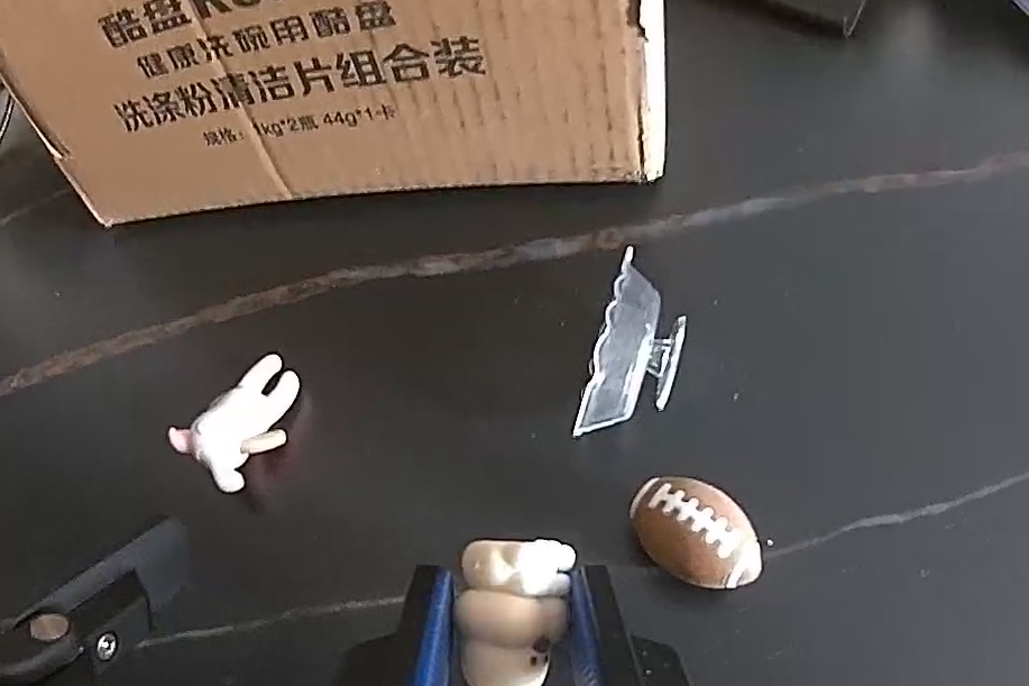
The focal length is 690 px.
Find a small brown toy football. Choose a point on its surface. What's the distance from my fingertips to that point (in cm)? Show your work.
Where the fingertips would meet: at (514, 590), depth ~ 12.9 cm
Small brown toy football: at (692, 528), depth ~ 13.5 cm
Forward = object depth - fingertip depth = 13.5 - 12.9 = 0.6 cm
Right of the fingertips ~ 3.6 cm
Down from the fingertips ~ -1.0 cm
Straight-line distance = sqrt(forward**2 + right**2 + down**2) = sqrt(0.6**2 + 3.6**2 + (-1.0)**2) = 3.8 cm
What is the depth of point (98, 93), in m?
0.195
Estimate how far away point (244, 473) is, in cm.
18.6
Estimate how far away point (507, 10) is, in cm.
16.2
